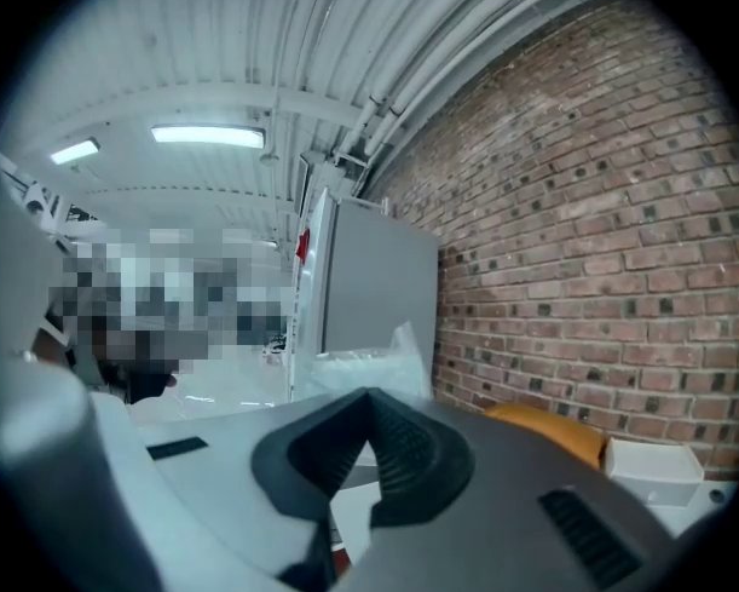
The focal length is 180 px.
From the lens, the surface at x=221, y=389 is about one hundred seventy-six centimetres away.
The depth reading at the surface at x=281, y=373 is two hundred sixty-four centimetres.
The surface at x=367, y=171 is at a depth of one hundred sixty-seven centimetres.
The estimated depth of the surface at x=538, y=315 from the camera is forty-five centimetres.
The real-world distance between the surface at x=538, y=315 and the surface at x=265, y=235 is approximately four hundred ninety-eight centimetres.
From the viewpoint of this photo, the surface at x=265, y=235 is four hundred two centimetres away.
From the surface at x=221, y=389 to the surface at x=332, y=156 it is three hundred twelve centimetres.
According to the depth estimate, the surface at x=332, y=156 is one hundred eighty-one centimetres from the camera.
